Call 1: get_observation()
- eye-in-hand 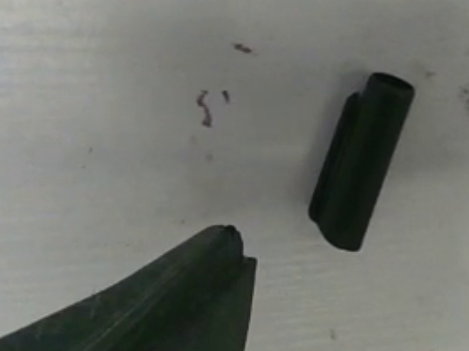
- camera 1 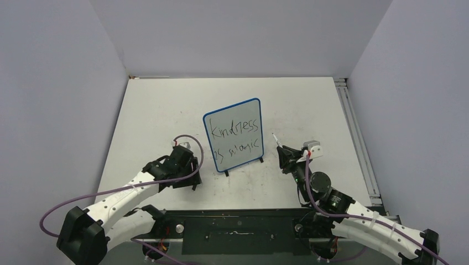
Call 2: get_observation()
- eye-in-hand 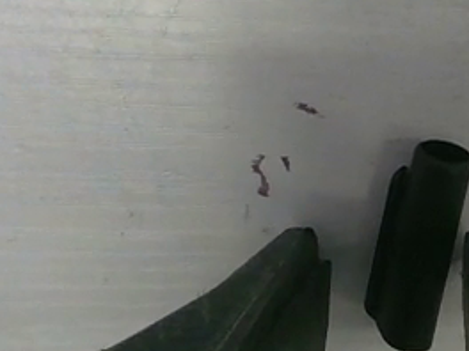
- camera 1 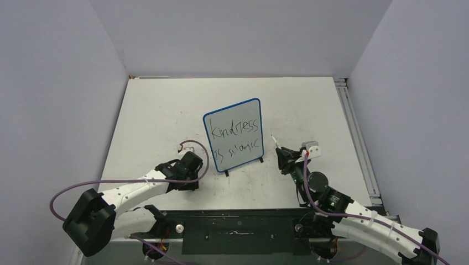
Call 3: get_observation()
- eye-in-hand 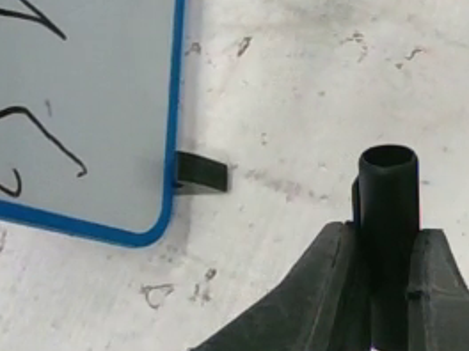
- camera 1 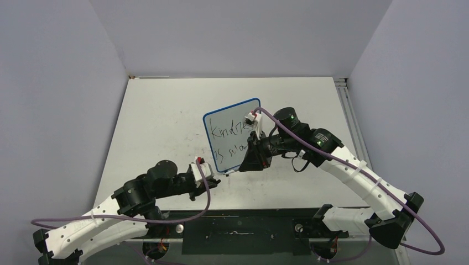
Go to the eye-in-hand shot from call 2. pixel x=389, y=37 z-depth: 5.1 inches
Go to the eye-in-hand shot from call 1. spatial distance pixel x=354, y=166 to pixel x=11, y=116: 2.9 inches
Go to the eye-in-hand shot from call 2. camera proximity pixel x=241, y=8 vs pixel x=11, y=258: Pixel x=241, y=8
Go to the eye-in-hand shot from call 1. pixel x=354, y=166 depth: 6.8 inches
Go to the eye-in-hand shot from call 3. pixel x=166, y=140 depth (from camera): 13.7 inches
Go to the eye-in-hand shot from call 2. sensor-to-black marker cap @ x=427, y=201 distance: 5.4 inches
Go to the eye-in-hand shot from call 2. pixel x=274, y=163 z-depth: 5.7 inches
